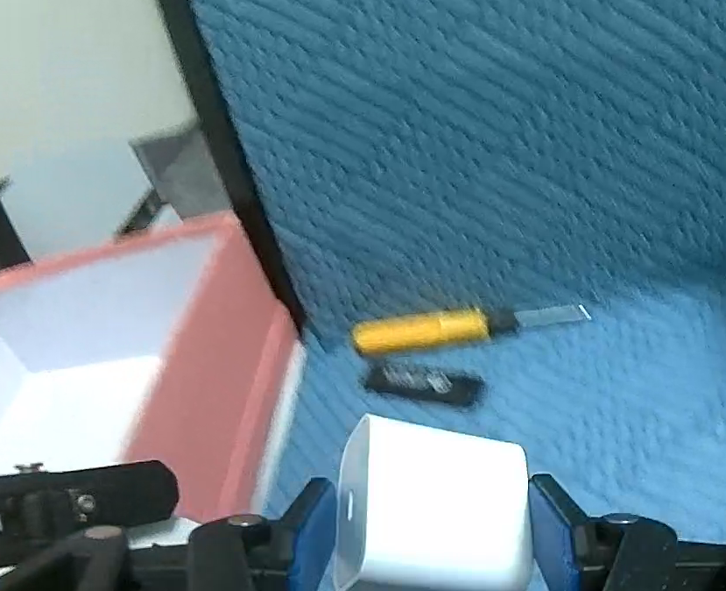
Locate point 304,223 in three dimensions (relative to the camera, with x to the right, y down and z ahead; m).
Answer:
(-0.040, -0.049, 0.441)

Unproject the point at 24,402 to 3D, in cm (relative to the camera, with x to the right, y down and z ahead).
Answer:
(-33.5, 9.9, 57.5)

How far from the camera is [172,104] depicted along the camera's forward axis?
43.5 cm

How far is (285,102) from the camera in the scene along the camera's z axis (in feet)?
1.300

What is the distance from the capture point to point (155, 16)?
1.292ft

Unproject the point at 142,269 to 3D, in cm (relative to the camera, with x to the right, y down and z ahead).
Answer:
(-17.4, -2.2, 49.3)

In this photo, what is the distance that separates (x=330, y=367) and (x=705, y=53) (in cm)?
33.1

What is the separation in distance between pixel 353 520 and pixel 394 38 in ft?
0.988

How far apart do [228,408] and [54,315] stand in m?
0.248

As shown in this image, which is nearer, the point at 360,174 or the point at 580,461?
the point at 580,461

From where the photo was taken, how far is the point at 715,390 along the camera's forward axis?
0.351 metres

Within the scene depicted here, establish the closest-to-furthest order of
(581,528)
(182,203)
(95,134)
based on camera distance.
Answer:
1. (581,528)
2. (95,134)
3. (182,203)

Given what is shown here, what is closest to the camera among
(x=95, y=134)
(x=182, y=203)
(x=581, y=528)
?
(x=581, y=528)

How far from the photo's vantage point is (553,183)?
39.1 centimetres

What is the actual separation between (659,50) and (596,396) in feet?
0.697

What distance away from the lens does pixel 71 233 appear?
867mm

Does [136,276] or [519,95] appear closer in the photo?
[519,95]

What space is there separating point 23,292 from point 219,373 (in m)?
0.261

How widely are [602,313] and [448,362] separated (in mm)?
113

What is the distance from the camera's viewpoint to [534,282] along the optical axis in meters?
0.434

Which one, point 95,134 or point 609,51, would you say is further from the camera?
point 95,134

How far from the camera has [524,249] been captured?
42.2cm

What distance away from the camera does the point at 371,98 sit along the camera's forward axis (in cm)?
38.6
